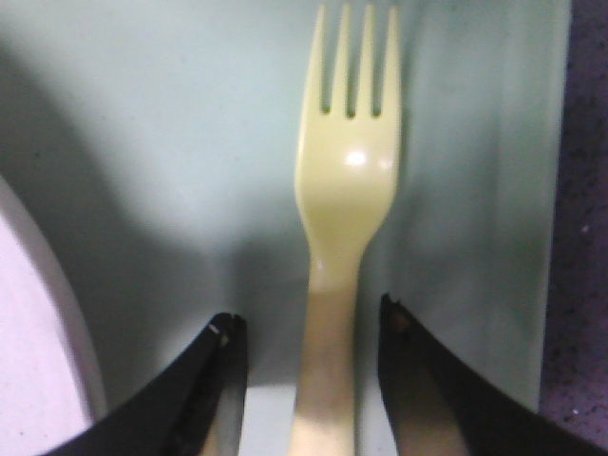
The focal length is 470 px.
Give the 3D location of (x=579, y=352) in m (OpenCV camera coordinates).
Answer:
(0.074, 0.036, 0.125)

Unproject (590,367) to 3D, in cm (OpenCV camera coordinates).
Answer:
(7.7, 4.0, 12.5)

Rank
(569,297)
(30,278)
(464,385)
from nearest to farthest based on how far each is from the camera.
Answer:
(464,385), (30,278), (569,297)

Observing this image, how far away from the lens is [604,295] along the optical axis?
121 mm

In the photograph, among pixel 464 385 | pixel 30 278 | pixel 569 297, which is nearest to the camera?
pixel 464 385

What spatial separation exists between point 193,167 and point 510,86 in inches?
3.11

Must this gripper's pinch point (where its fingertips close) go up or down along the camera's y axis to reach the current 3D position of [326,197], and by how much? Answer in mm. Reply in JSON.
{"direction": "up", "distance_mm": 37}

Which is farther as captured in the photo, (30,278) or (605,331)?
(605,331)

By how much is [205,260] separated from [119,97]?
47 mm

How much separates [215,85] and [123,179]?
3.4 centimetres

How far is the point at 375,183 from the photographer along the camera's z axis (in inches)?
4.49

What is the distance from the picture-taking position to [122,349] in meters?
0.132

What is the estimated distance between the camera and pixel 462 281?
0.121m

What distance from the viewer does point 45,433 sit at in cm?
13.6

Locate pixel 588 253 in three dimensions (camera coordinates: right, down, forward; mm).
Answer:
(73, 9, 119)

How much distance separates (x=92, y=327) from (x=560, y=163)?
0.428 feet

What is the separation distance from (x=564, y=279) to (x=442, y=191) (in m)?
0.040

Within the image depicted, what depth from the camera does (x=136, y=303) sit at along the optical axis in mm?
129

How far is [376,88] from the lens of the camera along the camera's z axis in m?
0.113

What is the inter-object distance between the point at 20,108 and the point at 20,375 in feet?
0.245

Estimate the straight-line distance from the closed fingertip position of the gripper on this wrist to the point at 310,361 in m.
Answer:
0.009

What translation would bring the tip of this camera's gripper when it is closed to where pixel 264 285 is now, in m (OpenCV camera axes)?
(-0.013, -0.014, 0.009)

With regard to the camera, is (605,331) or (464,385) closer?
(464,385)

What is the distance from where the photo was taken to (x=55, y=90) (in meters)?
0.118

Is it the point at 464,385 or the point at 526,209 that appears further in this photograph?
the point at 526,209

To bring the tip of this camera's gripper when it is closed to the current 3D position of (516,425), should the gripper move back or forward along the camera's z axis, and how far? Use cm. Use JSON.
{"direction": "back", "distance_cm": 5.0}

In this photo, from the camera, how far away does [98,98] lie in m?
0.118
